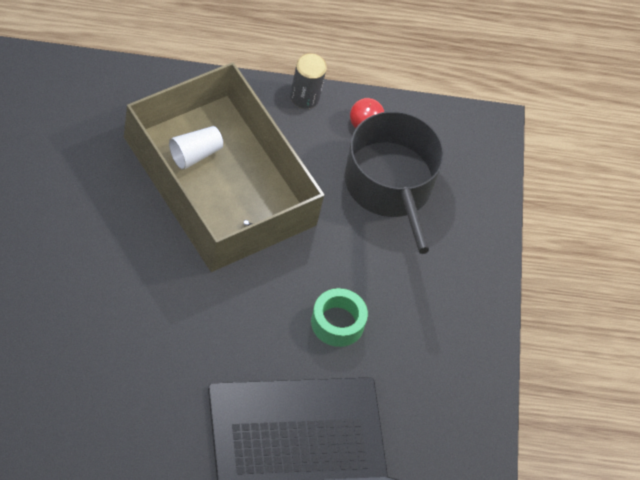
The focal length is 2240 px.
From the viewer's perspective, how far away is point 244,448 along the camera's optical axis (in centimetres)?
445.0

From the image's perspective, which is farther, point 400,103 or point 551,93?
point 551,93

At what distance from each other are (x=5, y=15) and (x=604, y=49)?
1587 mm

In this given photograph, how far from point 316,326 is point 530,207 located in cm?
124.0

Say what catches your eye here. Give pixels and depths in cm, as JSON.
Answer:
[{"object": "pot", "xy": [394, 167], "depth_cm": 486.7}, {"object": "can", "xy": [308, 80], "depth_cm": 483.0}]

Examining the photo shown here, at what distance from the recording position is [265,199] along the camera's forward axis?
15.681 ft

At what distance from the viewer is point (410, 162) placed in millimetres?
4880

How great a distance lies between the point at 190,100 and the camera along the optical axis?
4.838m

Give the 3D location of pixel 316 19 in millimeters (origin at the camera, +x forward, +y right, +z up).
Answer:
(5913, -9, 582)

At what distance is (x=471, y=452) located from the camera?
4.527 meters

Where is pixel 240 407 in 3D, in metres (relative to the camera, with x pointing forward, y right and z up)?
(4.497, -0.160, -0.336)

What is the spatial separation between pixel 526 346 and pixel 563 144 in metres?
0.623

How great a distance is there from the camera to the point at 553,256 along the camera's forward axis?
561.7 centimetres

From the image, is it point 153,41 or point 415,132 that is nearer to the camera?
point 415,132

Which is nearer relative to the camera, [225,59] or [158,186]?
[158,186]

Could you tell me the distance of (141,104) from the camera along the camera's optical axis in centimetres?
473.9

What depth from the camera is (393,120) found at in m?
4.832

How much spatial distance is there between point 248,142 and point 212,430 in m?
0.707
